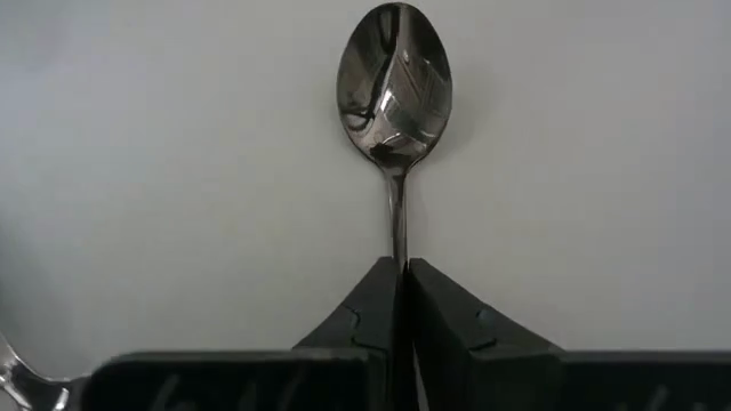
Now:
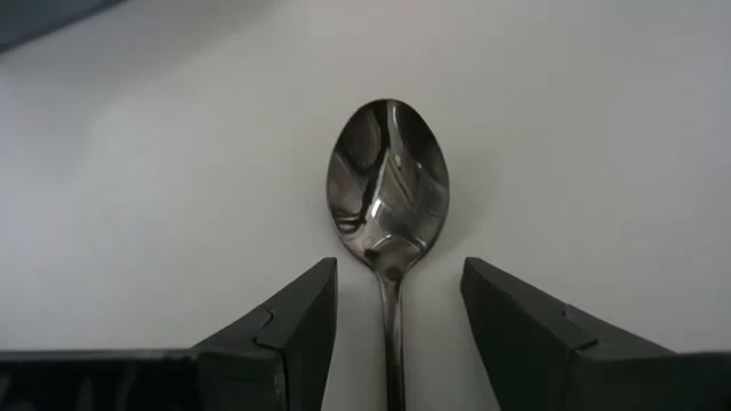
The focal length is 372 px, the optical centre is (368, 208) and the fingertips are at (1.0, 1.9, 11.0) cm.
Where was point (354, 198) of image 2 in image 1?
[365, 89]
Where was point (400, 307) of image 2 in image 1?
[404, 202]
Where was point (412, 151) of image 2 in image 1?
[420, 48]
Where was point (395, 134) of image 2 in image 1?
[405, 31]
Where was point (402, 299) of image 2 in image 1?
[406, 196]
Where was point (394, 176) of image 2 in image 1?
[403, 69]
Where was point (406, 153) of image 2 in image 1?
[413, 49]
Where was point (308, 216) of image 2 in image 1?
[315, 111]
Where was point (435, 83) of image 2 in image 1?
out of view
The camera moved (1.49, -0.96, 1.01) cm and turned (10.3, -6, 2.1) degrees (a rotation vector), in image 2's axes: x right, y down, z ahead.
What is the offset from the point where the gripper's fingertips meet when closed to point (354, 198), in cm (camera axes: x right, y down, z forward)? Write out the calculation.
In image 1: (365, 89)
Lens distortion: small
Corrected for the turn = (365, 89) rotated by (-10.3, 6, -2.1) degrees = (400, 159)
Shift in x = 400 - 354 = 46 px
Pixels from centre = 400 - 368 = 32 px
Depth = (focal length * move right - pixels from centre * move ahead) / shift = (372 * 1.49 - 32 * 1.01) / 46 = (554.28 - 32.32) / 46 = 521.96 / 46 = 11.3 cm
Right of the camera = (x - centre x) * depth / focal length = (354 - 368) * 11.3 / 372 = -0.4 cm
Down from the camera = (y - centre y) * depth / focal length = (198 - 208) * 11.3 / 372 = -0.3 cm
Offset = (right, down, depth) - fingertips = (-0.4, -0.3, 11.3) - (1.0, 1.9, 11.0) = (-1.4, -2.2, 0.3) cm
Between the fingers? no
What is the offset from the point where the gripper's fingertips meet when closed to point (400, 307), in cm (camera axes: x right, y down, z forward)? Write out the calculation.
In image 1: (404, 202)
Lens distortion: small
Corrected for the turn = (404, 202) rotated by (-10.3, 6, -2.1) degrees = (446, 268)
Shift in x = 446 - 400 = 46 px
Pixels from centre = 446 - 368 = 78 px
Depth = (focal length * move right - pixels from centre * move ahead) / shift = (372 * 1.49 - 78 * 1.01) / 46 = (554.28 - 78.78) / 46 = 475.5 / 46 = 10.3 cm
Right of the camera = (x - centre x) * depth / focal length = (400 - 368) * 10.3 / 372 = 0.9 cm
Down from the camera = (y - centre y) * depth / focal length = (307 - 208) * 10.3 / 372 = 2.7 cm
Offset = (right, down, depth) - fingertips = (0.9, 2.7, 10.3) - (1.0, 1.9, 11.0) = (-0.1, 0.8, -0.7) cm
Between the fingers? yes
